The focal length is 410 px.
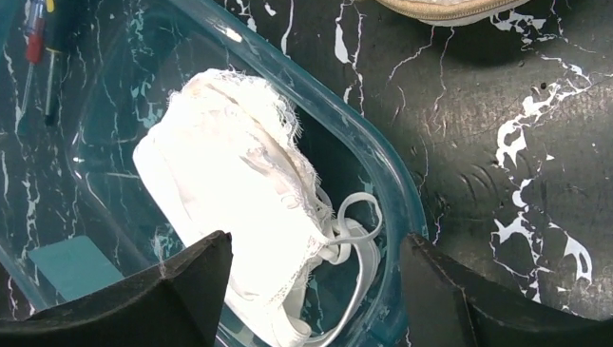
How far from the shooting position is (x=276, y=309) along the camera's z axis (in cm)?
27.1

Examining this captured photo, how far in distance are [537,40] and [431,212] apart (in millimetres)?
115

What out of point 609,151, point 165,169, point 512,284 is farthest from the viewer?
point 165,169

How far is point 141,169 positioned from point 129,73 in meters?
0.117

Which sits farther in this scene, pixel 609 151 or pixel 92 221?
pixel 92 221

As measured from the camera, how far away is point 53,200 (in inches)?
16.97

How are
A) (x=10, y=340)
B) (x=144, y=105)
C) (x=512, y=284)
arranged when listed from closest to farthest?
1. (x=10, y=340)
2. (x=512, y=284)
3. (x=144, y=105)

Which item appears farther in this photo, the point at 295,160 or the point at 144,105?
the point at 144,105

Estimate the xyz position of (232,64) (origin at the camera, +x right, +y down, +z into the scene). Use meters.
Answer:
(-0.055, -0.081, 0.314)

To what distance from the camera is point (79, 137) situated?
40.8cm

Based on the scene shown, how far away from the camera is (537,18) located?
0.224 m

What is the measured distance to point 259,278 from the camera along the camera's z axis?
0.273m

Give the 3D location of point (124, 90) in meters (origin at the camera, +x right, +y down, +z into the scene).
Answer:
(-0.161, -0.073, 0.378)

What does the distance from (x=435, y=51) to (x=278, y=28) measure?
0.377ft

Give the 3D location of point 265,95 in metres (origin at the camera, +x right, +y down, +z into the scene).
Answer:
(-0.021, -0.041, 0.222)

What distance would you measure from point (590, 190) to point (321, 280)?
0.177 meters

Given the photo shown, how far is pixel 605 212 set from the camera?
0.210 m

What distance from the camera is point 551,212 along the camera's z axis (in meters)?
0.222

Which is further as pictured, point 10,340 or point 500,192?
point 500,192

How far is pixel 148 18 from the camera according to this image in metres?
0.361

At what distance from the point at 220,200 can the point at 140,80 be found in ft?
0.521

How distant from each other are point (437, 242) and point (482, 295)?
0.585 feet

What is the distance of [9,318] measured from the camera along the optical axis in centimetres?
47.8
